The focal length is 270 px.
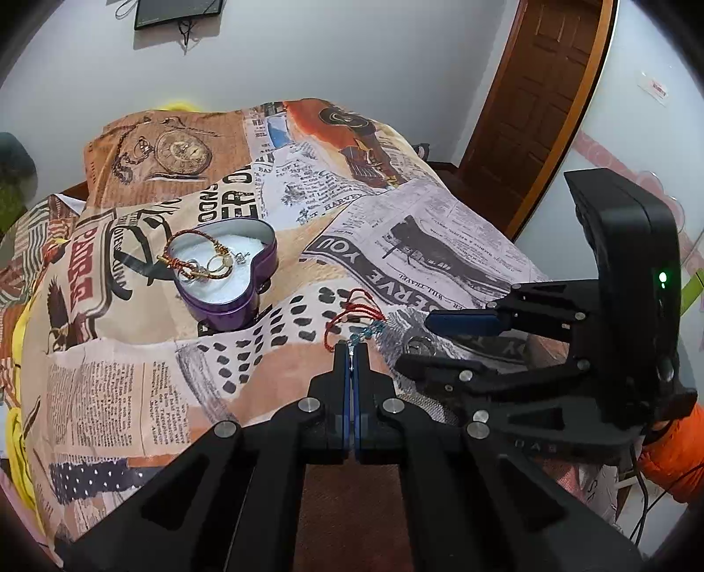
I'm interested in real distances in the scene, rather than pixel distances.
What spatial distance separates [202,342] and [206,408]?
55 millimetres

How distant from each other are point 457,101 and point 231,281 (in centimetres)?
216.6

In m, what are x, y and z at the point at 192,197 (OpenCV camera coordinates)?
(-0.194, -0.105, 0.275)

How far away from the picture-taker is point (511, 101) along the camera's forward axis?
1379 mm

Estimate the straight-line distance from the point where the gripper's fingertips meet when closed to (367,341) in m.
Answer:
0.05

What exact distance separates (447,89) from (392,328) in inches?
80.15

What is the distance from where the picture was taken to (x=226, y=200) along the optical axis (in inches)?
11.20

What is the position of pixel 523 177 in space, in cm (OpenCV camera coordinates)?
(120.0, -74.6, 152.2)

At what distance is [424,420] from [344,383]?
1.29 inches

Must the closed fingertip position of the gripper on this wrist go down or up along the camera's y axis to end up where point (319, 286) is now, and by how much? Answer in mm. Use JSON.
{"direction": "up", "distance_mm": 33}

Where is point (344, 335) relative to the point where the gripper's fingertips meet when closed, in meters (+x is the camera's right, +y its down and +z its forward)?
(-0.005, -0.001, 0.044)

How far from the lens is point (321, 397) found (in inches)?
3.39

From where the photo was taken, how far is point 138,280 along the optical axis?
0.20 metres

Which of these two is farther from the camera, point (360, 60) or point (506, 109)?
point (506, 109)

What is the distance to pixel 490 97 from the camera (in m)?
1.52

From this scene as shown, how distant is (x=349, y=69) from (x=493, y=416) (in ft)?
5.35

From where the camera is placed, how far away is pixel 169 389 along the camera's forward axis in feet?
0.47

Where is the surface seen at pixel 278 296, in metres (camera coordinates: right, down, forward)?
(-0.059, 0.010, 0.209)

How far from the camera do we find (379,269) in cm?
23.0

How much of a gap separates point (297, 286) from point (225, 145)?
19.64 inches

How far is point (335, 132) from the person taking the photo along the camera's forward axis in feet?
1.93

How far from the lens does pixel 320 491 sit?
0.318 ft

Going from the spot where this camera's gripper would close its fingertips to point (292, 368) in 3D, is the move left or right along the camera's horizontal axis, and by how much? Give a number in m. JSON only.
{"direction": "left", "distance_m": 0.035}

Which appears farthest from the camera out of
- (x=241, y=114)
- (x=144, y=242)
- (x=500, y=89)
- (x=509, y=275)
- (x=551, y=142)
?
(x=500, y=89)

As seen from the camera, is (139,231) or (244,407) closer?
(244,407)

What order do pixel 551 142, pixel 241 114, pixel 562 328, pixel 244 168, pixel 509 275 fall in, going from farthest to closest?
pixel 551 142
pixel 241 114
pixel 244 168
pixel 509 275
pixel 562 328

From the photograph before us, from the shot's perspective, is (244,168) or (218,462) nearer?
(218,462)
